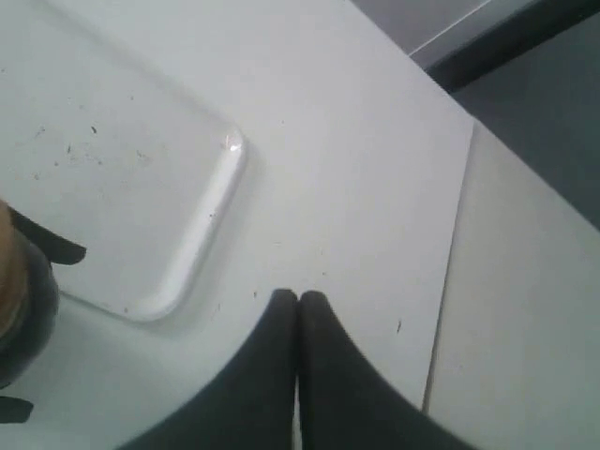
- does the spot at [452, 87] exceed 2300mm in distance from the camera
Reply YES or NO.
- NO
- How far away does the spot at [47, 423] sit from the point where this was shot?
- ~29.5cm
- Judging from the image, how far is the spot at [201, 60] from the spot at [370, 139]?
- ~21.4cm
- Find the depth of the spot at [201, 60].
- ~44.5cm
